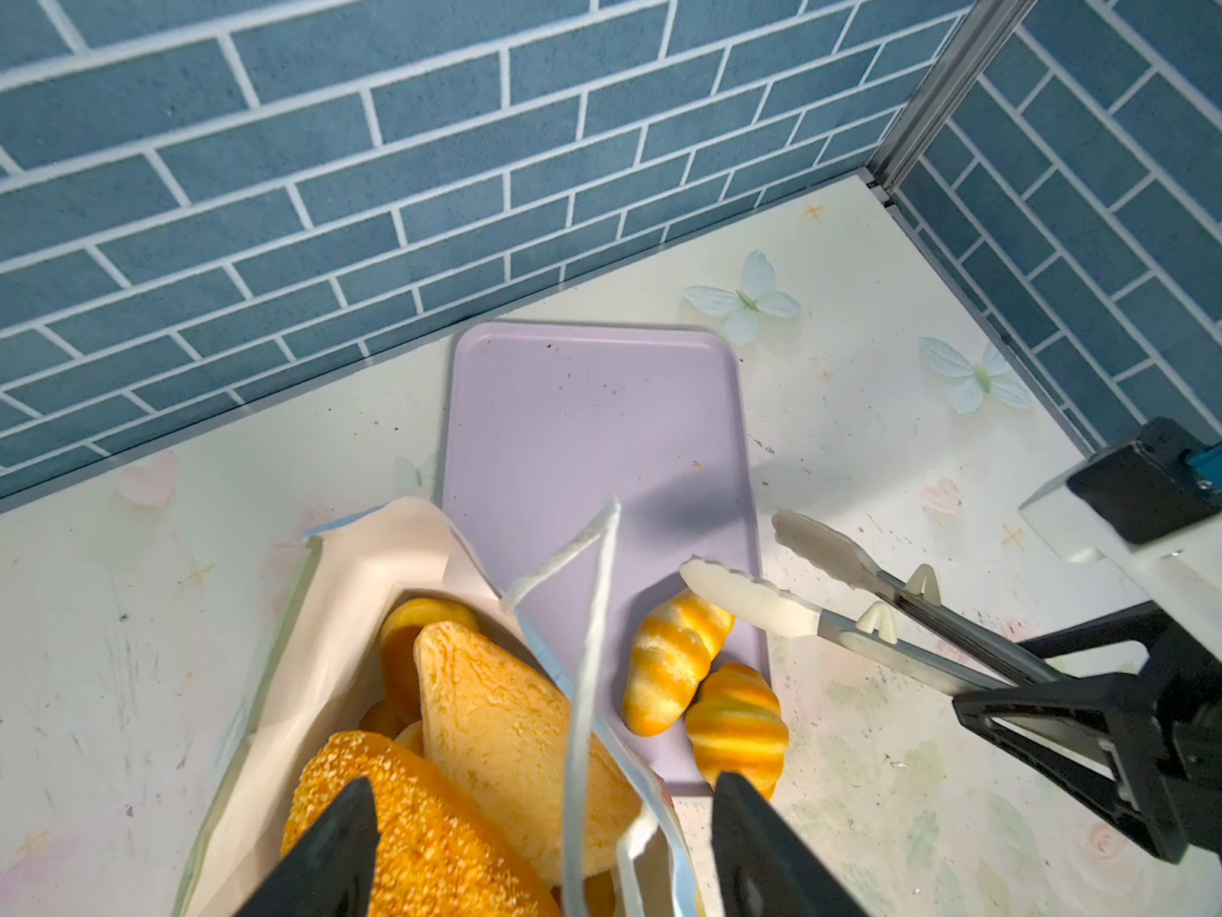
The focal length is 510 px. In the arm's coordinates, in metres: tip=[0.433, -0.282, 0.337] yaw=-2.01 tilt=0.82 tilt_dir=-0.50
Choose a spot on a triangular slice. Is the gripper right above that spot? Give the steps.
Triangular slice: at (509, 739)
Where the gripper would land: (519, 746)
Error right in the image ≈ -0.004 m
Error up in the image ≈ 0.002 m
Image right, in the arm's axes = (cos(yaw), sin(yaw)) = (cos(-2.01), sin(-2.01)) = (-0.425, -0.905)
Image up, in the arm's axes = (-sin(yaw), cos(yaw)) = (0.905, -0.425)
Move = error right * image right + error up * image up = -0.004 * (-0.425, -0.905) + 0.002 * (0.905, -0.425) = (0.004, 0.003) m
Target = tip + move = (0.433, -0.282) + (0.004, 0.003) = (0.437, -0.279) m
Distance to move = sqrt(0.004^2 + 0.003^2) = 0.005 m
Lined up (within 0.02 m)? 0.005 < 0.02, so yes
